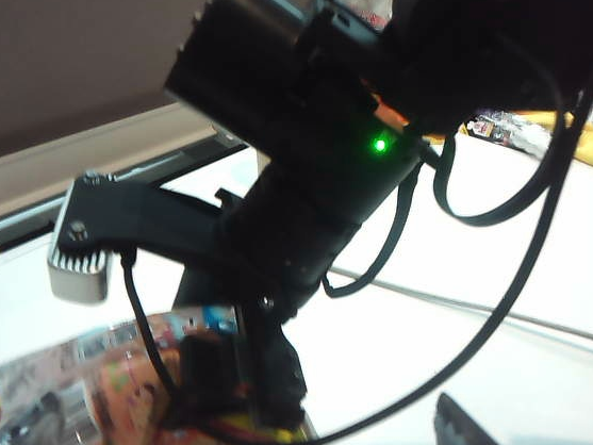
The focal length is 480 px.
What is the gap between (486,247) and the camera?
0.624 metres

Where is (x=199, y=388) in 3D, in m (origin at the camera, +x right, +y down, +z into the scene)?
(-0.040, 0.069, 0.202)

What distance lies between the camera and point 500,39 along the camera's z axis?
160mm

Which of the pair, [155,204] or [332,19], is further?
[155,204]

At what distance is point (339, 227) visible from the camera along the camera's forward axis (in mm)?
219

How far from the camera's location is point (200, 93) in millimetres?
188

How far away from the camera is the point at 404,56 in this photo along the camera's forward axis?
6.98 inches

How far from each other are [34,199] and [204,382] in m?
0.504

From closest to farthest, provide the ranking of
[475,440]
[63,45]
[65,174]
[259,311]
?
1. [475,440]
2. [259,311]
3. [63,45]
4. [65,174]

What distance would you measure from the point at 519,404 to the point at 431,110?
381mm

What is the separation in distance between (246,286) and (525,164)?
0.717 metres

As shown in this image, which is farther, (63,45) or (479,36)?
(63,45)

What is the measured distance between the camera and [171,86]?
7.45 inches

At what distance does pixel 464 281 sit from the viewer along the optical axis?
1.875ft

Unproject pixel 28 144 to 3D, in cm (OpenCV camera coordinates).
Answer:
(-34.4, -10.1, 61.9)

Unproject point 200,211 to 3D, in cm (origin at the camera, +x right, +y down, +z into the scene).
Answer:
(-4.8, -0.6, 24.3)

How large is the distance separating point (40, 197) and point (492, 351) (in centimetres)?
55.8

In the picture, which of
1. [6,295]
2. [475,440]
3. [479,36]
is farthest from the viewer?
[6,295]

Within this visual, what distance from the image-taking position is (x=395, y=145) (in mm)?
197

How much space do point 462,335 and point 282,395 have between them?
359 mm

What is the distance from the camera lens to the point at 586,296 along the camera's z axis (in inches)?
22.66

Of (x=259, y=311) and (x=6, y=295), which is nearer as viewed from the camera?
(x=259, y=311)

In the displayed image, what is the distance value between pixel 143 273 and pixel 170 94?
37.0cm
